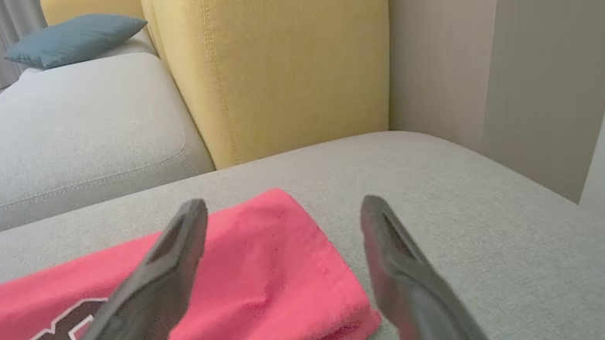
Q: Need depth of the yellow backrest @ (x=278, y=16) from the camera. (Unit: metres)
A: 0.52
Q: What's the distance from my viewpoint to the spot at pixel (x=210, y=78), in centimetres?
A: 56
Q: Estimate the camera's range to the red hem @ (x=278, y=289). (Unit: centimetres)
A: 24
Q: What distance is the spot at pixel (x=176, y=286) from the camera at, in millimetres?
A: 82
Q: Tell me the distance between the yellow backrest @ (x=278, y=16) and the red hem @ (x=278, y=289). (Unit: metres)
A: 0.40
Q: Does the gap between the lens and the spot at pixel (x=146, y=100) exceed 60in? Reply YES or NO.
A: NO
